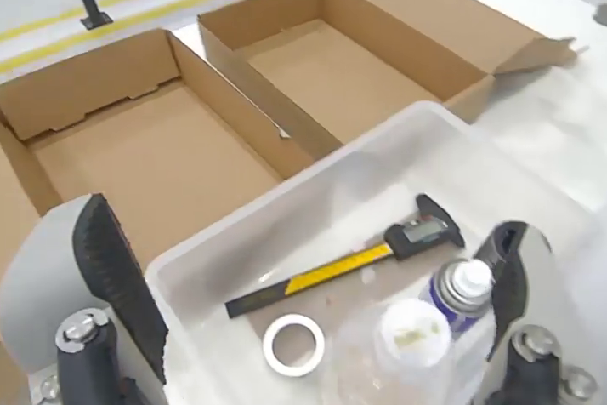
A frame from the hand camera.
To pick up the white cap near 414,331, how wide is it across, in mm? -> 30 mm.
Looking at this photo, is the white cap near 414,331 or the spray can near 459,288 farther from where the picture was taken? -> The spray can.
